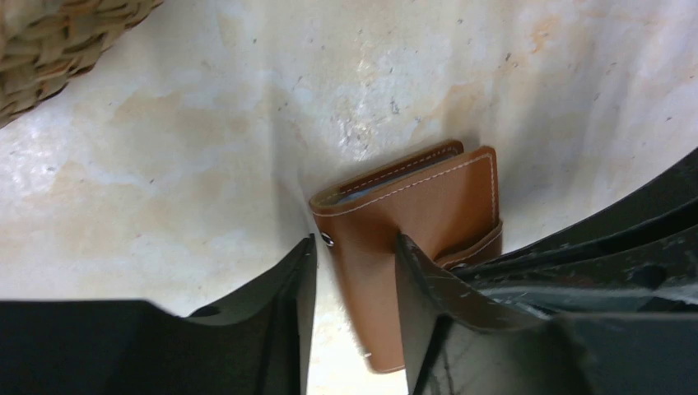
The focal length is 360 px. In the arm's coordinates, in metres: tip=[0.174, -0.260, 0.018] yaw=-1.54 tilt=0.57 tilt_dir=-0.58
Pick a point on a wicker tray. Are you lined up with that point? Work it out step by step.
Wicker tray: pixel (59, 32)
Going straight down, the gripper lands at: (354, 243)
Offset right in the picture: about -0.069 m
Offset up in the picture: about 0.079 m
Picture right, in the arm's axes = (cos(yaw), sin(yaw)) = (cos(-1.54), sin(-1.54)) = (0.031, -1.000)
Picture up, in the arm's axes = (-sin(yaw), cos(yaw)) = (1.000, 0.031)
Move = offset right * picture right + offset up * picture up = -0.069 * (0.031, -1.000) + 0.079 * (1.000, 0.031) = (0.077, 0.071) m
Target = tip + move = (0.174, -0.260) + (0.077, 0.071) = (0.251, -0.189) m
Distance to move = sqrt(0.077^2 + 0.071^2) = 0.105 m
Lined up (within 0.02 m)? 0.105 >= 0.02, so no
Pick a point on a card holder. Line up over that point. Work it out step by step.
Card holder: pixel (425, 197)
Going straight down, the gripper lands at: (354, 243)
Offset right in the picture: about 0.028 m
Offset up in the picture: about 0.020 m
Picture right, in the arm's axes = (cos(yaw), sin(yaw)) = (cos(-1.54), sin(-1.54)) = (0.031, -1.000)
Picture up, in the arm's axes = (-sin(yaw), cos(yaw)) = (1.000, 0.031)
Move = offset right * picture right + offset up * picture up = 0.028 * (0.031, -1.000) + 0.020 * (1.000, 0.031) = (0.021, -0.027) m
Target = tip + move = (0.174, -0.260) + (0.021, -0.027) = (0.195, -0.287) m
Distance to move = sqrt(0.021^2 + (-0.027)^2) = 0.034 m
Lined up before moving (within 0.02 m)? 0.034 >= 0.02, so no
